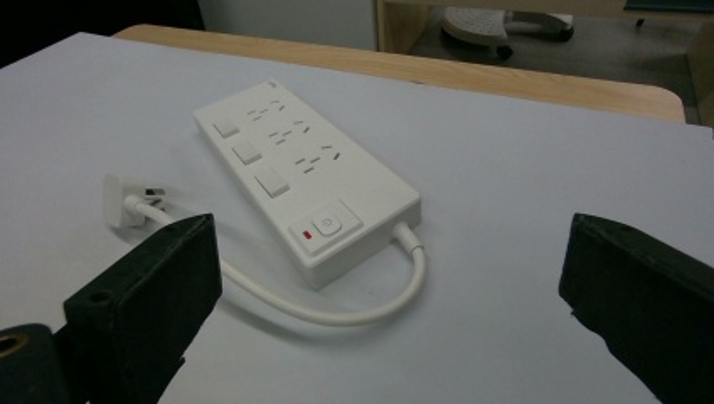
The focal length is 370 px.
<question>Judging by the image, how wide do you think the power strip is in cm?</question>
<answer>Around 8.5 centimetres</answer>
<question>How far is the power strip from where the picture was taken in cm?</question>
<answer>Around 25.1 centimetres</answer>
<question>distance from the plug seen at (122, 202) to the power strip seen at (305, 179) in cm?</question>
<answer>Around 12.4 centimetres</answer>
